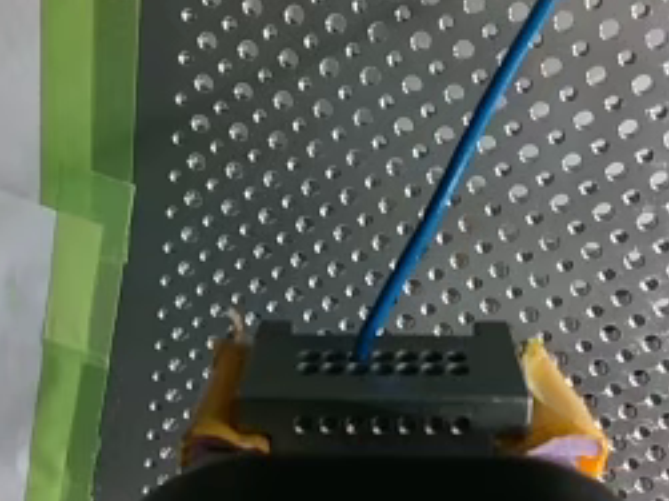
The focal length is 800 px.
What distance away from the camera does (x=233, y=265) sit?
0.425 metres

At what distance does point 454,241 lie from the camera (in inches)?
15.46

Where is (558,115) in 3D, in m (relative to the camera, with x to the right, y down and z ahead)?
(0.102, -0.061, 0.361)

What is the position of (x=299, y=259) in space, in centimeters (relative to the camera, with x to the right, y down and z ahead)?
(-1.8, 0.5, 41.8)

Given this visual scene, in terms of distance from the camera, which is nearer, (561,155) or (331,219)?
(561,155)

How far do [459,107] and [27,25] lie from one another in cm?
21.6

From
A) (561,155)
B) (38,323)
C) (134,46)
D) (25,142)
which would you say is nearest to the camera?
(561,155)

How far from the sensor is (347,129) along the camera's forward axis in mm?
385

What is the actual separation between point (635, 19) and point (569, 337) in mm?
154

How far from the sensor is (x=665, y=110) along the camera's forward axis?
353 millimetres

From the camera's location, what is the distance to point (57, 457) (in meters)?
0.497

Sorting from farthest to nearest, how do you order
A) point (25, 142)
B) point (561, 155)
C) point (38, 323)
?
1. point (38, 323)
2. point (25, 142)
3. point (561, 155)

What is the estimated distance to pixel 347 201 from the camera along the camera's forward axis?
0.400 m

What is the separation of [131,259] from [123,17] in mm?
126

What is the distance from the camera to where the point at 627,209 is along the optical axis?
0.369 m

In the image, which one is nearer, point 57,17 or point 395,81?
point 395,81

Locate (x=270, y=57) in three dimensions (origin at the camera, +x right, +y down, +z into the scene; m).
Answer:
(-0.030, -0.091, 0.382)

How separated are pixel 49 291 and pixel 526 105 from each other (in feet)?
0.912

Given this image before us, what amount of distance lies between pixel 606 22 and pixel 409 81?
0.090 m

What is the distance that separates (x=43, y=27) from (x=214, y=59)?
88 mm

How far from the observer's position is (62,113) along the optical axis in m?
0.415

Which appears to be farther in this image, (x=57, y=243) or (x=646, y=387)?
(x=57, y=243)

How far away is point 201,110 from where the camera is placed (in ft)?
1.307
